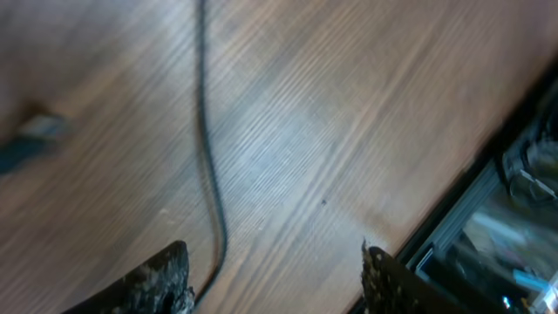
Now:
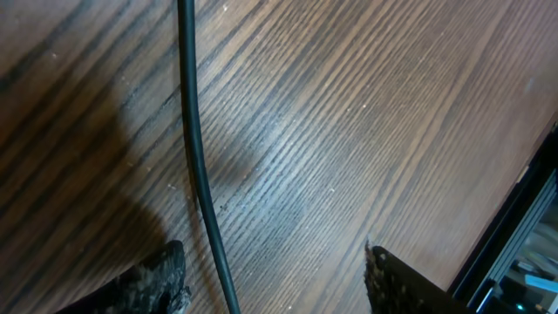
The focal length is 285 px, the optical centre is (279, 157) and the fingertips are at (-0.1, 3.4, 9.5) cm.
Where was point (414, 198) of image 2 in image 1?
[357, 166]
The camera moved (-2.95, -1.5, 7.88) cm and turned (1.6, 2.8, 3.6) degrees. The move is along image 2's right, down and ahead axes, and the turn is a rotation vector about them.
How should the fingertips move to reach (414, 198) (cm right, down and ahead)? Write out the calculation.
Match in image 1: (357, 166)
Lens distortion: small
Without the rotation = (357, 166) rotated by (-1.6, -2.8, -3.6) degrees = (343, 169)
Disparity in x = 343 − 414 = -71 px
Pixels from centre = 343 − 279 = 64 px
Depth = (focal length × move right − pixels from centre × move ahead) / disparity = (285 × (-2.95) − 64 × 7.88) / (-71) = (-840.75 − 504.32) / (-71) = -1345.07 / (-71) = 18.9 cm
Right of the camera = (x − centre x) × depth / focal length = (414 − 279) × 18.9 / 285 = 9.0 cm
Down from the camera = (y − centre y) × depth / focal length = (198 − 157) × 18.9 / 285 = 2.7 cm
From the fingertips = (right, down, depth) − fingertips = (9.0, 2.7, 18.9) − (-0.1, 3.4, 9.5) = (9.1, -0.7, 9.4) cm
Is that point where the fingertips would close? no
